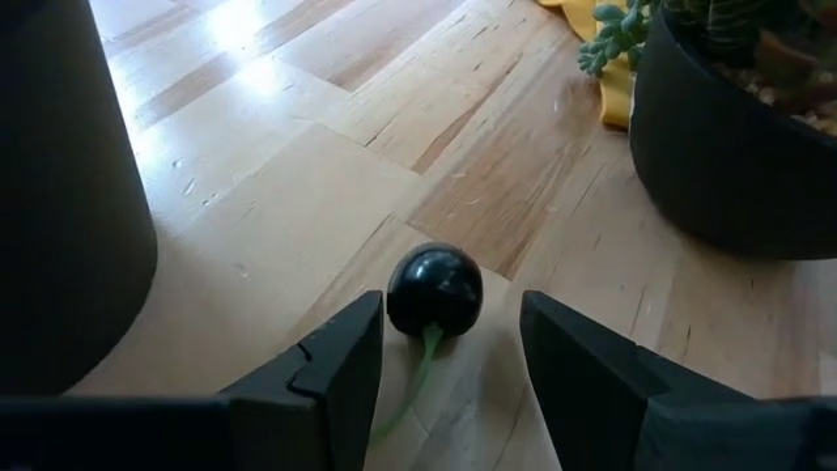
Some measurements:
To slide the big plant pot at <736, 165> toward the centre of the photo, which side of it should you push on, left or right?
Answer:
right
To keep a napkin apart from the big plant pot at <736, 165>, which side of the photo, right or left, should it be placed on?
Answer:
left
